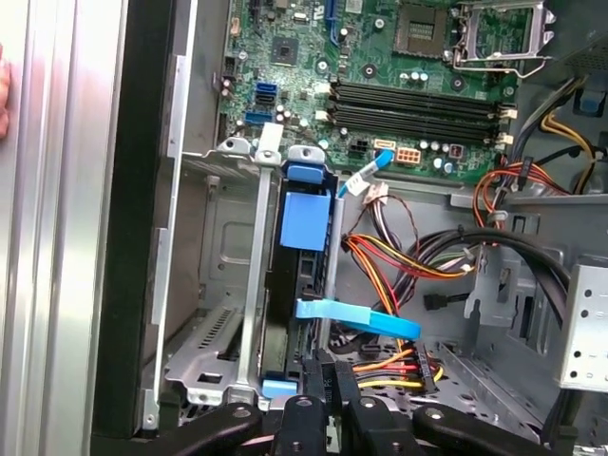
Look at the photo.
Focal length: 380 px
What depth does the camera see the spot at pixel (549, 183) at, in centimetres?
About 27.6 cm
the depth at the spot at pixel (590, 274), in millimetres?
About 176 mm
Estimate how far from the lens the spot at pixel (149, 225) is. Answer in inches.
About 6.4 in
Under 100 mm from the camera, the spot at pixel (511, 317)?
No
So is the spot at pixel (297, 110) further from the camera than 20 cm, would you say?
Yes
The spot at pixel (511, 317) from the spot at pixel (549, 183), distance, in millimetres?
About 104 mm
